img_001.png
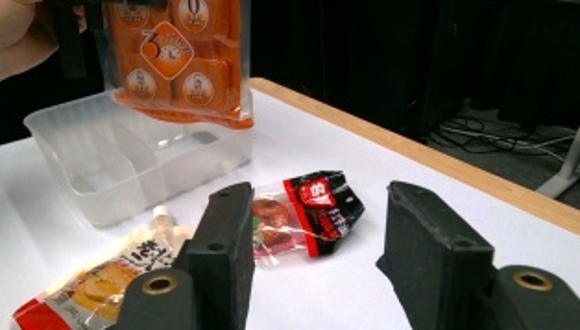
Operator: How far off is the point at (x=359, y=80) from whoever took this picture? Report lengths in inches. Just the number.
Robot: 72.1
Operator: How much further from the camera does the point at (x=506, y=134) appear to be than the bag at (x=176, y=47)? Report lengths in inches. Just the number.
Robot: 61.0
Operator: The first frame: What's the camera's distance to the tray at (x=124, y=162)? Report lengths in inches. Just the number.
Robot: 20.7
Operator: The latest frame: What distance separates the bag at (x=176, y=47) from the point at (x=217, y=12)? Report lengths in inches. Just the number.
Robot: 2.3
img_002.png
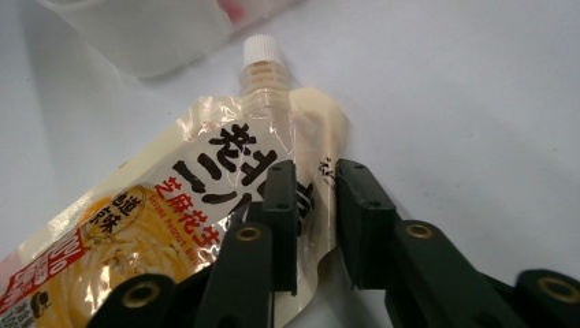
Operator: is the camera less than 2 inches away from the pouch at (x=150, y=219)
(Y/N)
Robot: N
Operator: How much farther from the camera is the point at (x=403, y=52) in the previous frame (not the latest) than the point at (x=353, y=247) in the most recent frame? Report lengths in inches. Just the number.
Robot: 62.2
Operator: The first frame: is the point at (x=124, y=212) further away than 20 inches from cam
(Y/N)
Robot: N
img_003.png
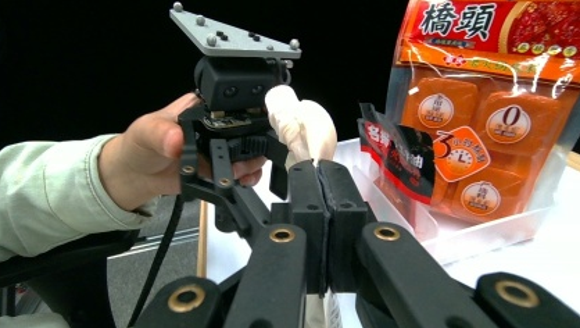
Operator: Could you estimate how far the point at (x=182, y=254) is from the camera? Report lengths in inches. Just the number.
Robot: 51.8
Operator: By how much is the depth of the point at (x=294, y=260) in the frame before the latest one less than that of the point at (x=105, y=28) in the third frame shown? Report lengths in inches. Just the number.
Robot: 24.3
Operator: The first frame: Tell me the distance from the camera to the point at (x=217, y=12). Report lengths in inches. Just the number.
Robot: 16.1
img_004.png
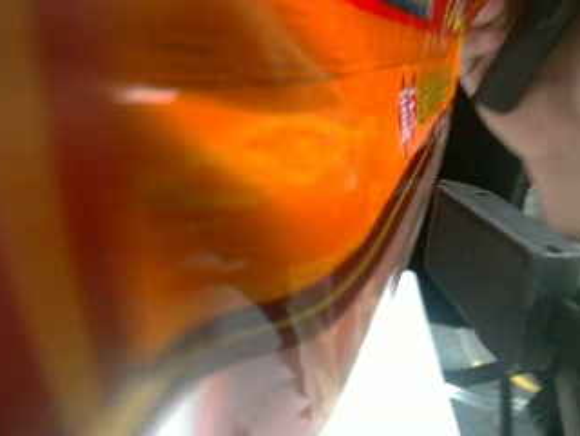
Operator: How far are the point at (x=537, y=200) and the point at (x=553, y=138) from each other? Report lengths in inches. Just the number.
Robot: 2.7
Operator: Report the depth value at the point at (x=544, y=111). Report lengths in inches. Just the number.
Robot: 9.0
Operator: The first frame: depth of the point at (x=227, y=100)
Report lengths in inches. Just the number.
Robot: 17.3
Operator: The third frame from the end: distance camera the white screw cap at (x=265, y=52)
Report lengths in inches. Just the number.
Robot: 5.1
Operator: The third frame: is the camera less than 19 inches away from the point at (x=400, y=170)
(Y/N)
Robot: Y
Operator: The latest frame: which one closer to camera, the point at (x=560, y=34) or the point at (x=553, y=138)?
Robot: point at (x=560, y=34)
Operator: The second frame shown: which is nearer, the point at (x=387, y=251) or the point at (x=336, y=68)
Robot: point at (x=387, y=251)
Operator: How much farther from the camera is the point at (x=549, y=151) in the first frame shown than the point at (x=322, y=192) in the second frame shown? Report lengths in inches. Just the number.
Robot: 68.5
